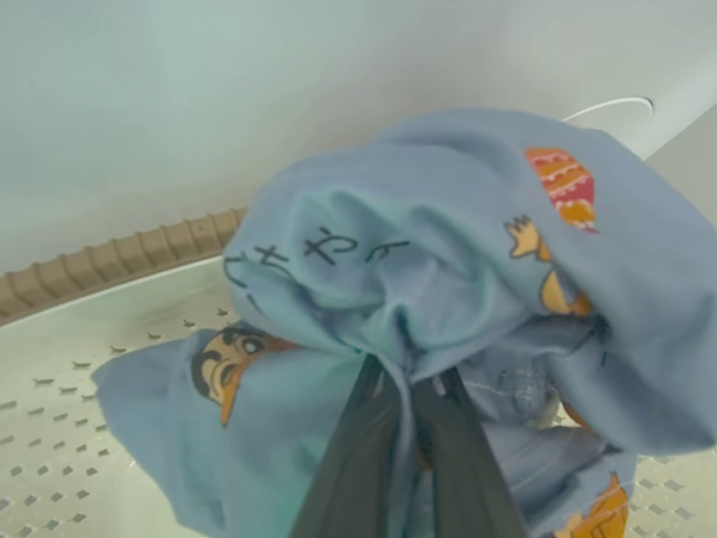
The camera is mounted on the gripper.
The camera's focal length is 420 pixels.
Does point (x=413, y=91) sit beyond the 30 cm mark from the camera?
No.
How far away from the viewer does point (x=72, y=226) sit? No need to be exact.
16 cm.
Point (x=520, y=4) — depth? No need to be exact.
12 cm.
Quick one: depth of point (x=30, y=305)? No need to be exact.
15 cm.
What is the direct line distance between point (x=520, y=4) and point (x=518, y=44)? No need to be exact.
2 cm.
need distance point (x=30, y=305) to point (x=188, y=271)
No need to be exact.
5 cm.
Does point (x=518, y=44) or point (x=650, y=491) sit farther from the camera?
Point (x=650, y=491).
